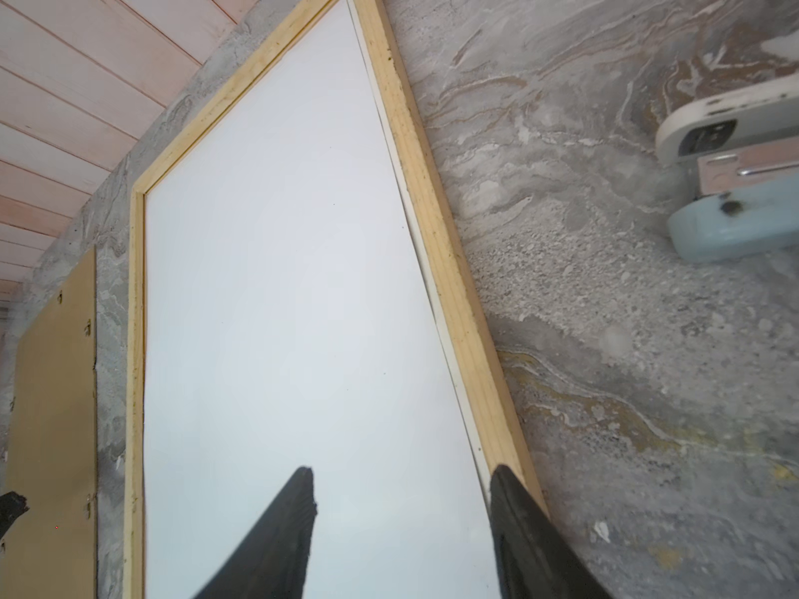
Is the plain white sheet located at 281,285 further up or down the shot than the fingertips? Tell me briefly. The plain white sheet located at 281,285 is further up in the shot.
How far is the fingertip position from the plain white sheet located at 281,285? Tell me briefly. About 175 millimetres from the plain white sheet located at 281,285.
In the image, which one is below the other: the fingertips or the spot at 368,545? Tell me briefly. In the image, the spot at 368,545 is below the fingertips.
